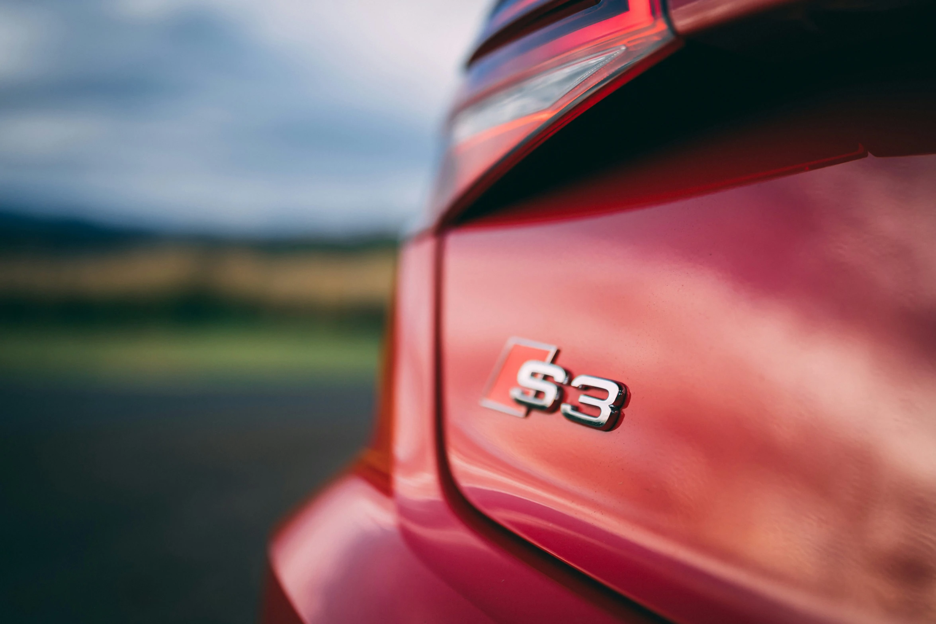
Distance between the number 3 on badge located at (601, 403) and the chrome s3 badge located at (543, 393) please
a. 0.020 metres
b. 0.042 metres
b

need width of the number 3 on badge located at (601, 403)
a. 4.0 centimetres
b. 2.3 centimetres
a

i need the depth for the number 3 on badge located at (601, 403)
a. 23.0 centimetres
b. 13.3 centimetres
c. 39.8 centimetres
c

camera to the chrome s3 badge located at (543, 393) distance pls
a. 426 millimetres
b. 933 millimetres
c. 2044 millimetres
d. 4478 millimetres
a

